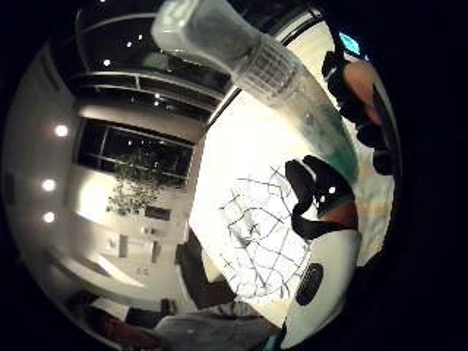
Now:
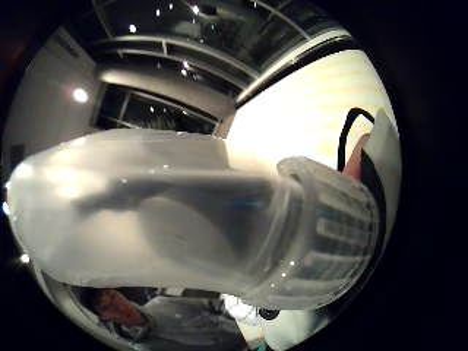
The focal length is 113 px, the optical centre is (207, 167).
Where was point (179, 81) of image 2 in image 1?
[153, 112]
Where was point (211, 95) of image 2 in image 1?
[184, 122]
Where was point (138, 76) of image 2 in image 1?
[114, 111]
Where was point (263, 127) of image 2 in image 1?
[227, 138]
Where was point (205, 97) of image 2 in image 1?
[179, 124]
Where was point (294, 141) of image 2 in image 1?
[247, 140]
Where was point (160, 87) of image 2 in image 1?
[136, 120]
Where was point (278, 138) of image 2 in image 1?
[237, 142]
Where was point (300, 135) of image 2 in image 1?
[250, 134]
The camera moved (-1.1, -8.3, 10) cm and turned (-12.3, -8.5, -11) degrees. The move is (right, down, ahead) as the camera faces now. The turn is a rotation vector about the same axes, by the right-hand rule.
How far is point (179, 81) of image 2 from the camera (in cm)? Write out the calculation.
In image 1: (153, 112)
Lens distortion: too large to triangulate
Depth ≈ 204.4 cm
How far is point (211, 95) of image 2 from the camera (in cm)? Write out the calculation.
In image 1: (184, 122)
Lens distortion: too large to triangulate
Depth ≈ 228.0 cm
